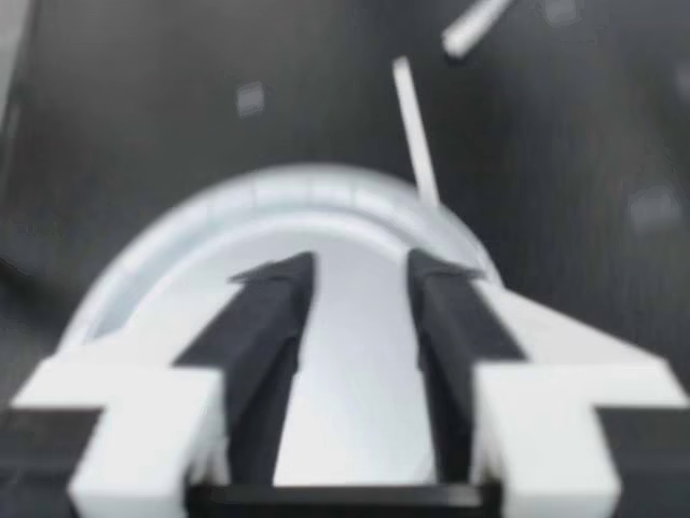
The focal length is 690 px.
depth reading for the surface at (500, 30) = 17.8 in
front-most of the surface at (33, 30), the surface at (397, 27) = The surface at (397, 27)
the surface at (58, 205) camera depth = 19.0 in
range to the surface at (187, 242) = 16.5 in
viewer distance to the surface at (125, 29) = 22.8 in
